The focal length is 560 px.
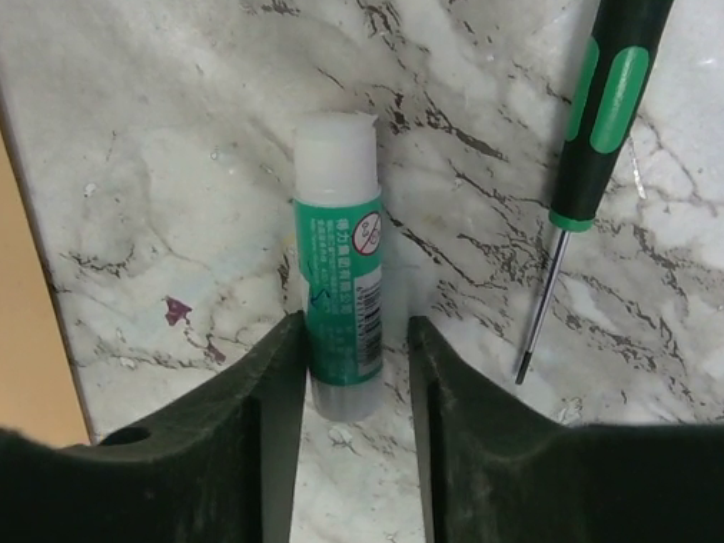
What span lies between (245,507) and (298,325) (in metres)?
0.058

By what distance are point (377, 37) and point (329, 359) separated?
73 millimetres

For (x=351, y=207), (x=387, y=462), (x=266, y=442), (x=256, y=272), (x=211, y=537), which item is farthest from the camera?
(x=387, y=462)

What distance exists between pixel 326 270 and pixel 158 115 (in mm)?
55

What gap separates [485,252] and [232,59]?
0.243ft

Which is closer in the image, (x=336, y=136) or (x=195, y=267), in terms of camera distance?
(x=336, y=136)

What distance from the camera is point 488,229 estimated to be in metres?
0.135

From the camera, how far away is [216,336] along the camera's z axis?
0.161m

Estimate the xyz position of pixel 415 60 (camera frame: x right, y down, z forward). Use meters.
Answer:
(0.012, -0.045, 0.118)

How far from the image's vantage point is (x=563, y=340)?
14.9 cm

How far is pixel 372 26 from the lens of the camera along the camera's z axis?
4.56 inches

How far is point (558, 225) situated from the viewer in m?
0.123

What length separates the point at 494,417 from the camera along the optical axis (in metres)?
0.079

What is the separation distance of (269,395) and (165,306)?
2.90 inches

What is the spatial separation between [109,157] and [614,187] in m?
0.121

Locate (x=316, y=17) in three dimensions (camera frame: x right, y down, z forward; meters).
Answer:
(-0.009, -0.053, 0.116)

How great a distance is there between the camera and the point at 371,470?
0.181 meters

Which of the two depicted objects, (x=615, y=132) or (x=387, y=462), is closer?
(x=615, y=132)

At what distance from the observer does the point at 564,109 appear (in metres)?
0.119

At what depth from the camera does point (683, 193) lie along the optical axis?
12.5 centimetres

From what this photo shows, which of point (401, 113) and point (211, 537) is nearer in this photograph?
point (211, 537)

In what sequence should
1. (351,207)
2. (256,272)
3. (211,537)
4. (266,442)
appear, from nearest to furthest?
1. (211,537)
2. (266,442)
3. (351,207)
4. (256,272)

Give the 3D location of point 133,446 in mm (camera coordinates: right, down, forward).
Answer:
(-26, 20, 66)
